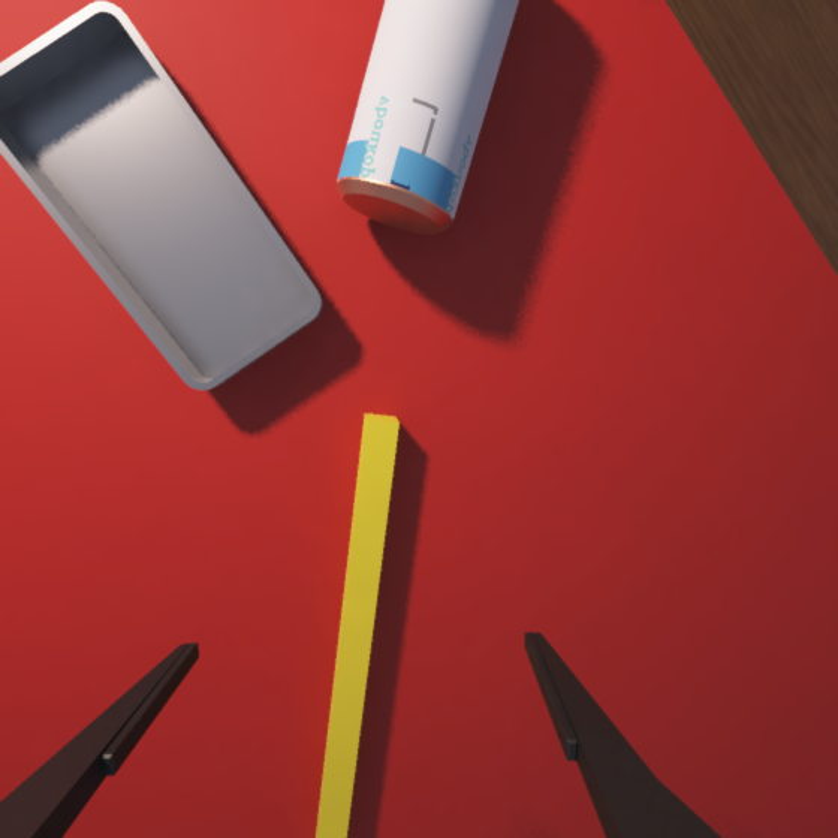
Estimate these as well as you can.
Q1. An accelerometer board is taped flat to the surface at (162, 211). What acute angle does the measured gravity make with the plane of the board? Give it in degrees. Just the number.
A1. 90

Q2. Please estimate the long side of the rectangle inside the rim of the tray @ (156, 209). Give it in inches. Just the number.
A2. 5.5

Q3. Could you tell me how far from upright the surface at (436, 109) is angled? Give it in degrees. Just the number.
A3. 81

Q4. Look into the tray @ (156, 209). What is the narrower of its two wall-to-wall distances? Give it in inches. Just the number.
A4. 2.6

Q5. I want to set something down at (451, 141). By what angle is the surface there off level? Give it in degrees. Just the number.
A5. 31

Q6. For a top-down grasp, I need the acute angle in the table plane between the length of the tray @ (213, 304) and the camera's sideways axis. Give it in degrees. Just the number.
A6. 56

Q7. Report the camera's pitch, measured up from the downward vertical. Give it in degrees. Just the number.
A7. 13

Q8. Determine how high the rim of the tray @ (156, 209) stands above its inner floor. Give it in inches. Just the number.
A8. 0.7

